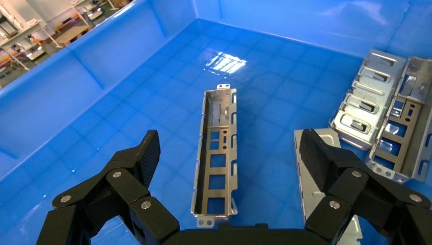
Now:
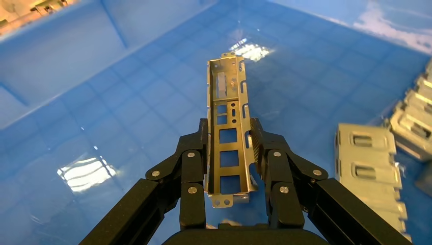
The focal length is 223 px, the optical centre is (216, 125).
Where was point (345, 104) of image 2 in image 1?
[300, 111]
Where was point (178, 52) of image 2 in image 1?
[151, 84]
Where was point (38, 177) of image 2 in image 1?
[39, 223]
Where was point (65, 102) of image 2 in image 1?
[53, 148]
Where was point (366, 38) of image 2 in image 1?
[311, 49]
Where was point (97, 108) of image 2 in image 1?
[84, 149]
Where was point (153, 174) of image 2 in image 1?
on the gripper
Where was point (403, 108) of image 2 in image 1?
[343, 109]
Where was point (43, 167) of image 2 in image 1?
[42, 213]
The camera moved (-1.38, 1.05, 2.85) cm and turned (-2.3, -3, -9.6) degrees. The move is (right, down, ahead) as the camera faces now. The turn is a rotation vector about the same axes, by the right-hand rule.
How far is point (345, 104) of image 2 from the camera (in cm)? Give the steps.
In image 1: (300, 111)
Lens distortion: small
Without the rotation = (300, 111) rotated by (2.3, 3, 9.6) degrees = (316, 117)
Parallax in x = 316 - 345 = -29 px
Pixels from centre = 316 - 216 = 100 px
Depth = (focal length * move right - pixels from centre * move ahead) / parallax = (223 * (-1.38) - 100 * 2.85) / (-29) = (-307.74 - 285) / (-29) = -592.74 / (-29) = 20.4 cm
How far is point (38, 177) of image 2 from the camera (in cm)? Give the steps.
In image 1: (39, 223)
Lens distortion: small
Without the rotation = (39, 223) rotated by (2.3, 3, 9.6) degrees = (47, 181)
Parallax in x = 47 - 38 = 9 px, too small to triangulate
Depth: about 20.2 cm
